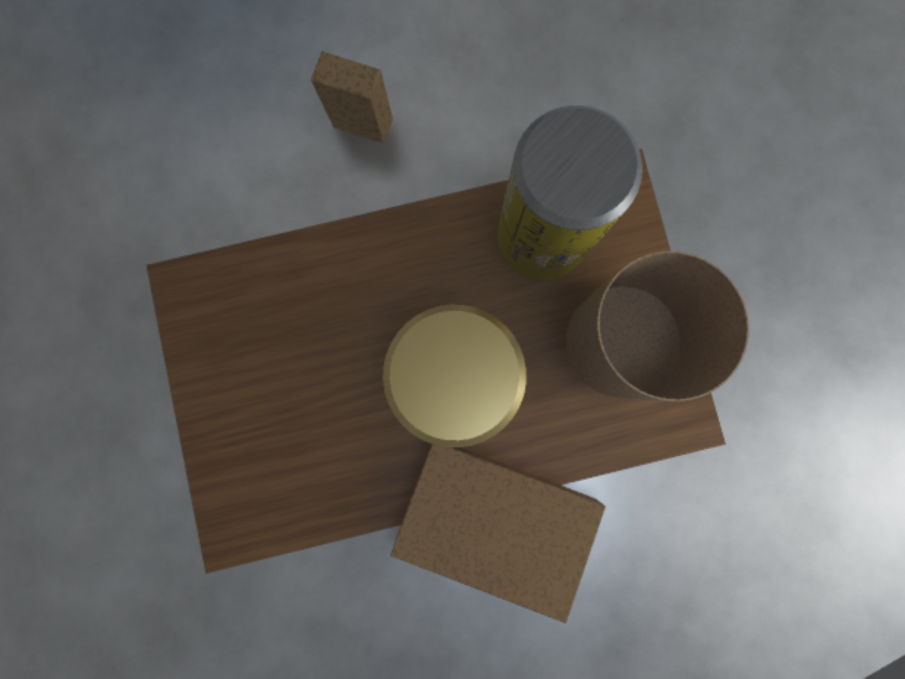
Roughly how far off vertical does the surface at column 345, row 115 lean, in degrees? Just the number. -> 0
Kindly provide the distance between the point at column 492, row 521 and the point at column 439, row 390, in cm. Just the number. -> 12.3
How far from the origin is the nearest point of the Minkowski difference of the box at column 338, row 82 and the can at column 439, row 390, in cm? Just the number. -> 15.1
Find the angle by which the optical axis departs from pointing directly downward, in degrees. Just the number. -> 6
